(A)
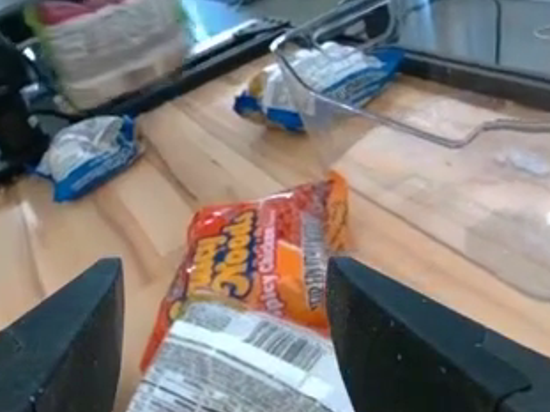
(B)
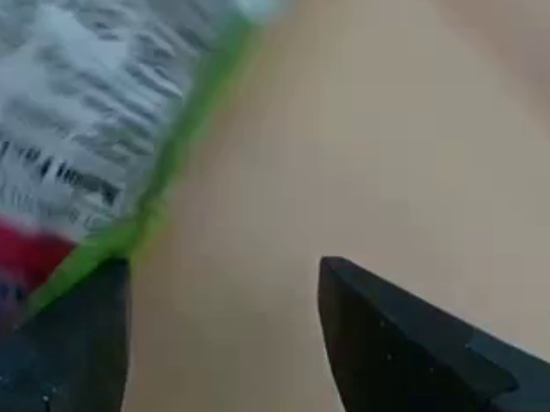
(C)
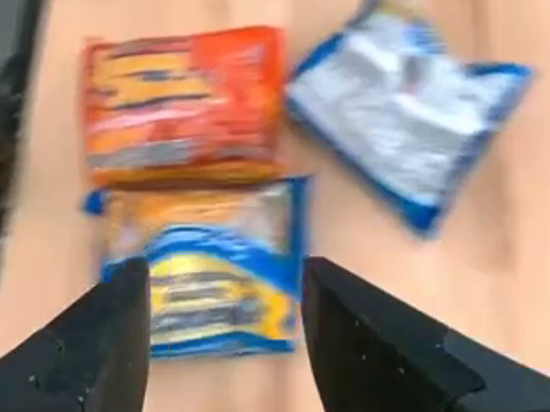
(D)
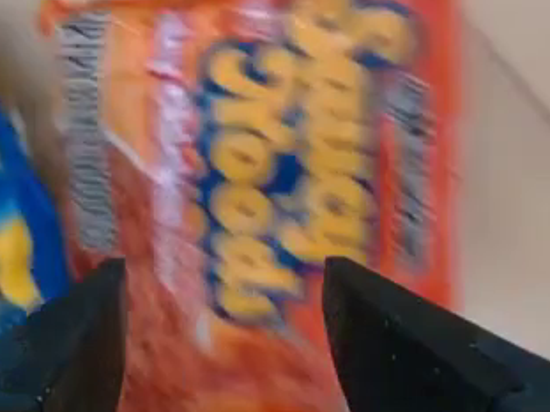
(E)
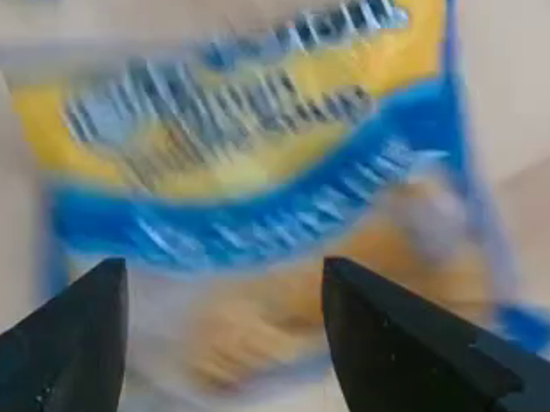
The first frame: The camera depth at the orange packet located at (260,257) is 315 millimetres.
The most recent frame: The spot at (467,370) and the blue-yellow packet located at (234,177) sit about 87 millimetres from each other.
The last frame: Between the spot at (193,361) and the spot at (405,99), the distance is 112 millimetres.
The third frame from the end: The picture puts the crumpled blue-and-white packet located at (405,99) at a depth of 374 millimetres.
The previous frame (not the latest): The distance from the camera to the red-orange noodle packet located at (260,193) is 173 millimetres.
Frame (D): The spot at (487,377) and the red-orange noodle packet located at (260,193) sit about 111 millimetres from each other.
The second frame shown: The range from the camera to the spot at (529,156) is 142 millimetres.
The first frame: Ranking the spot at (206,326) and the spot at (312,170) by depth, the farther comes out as the spot at (312,170).
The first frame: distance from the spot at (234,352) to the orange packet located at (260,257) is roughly 82 millimetres
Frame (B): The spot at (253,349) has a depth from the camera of 126 millimetres.
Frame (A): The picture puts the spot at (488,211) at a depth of 378 millimetres.
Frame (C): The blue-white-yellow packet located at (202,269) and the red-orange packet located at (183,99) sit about 115 millimetres from each other.
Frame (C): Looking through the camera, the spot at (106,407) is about 65 millimetres away.
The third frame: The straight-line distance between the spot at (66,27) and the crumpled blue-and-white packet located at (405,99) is 263 millimetres.
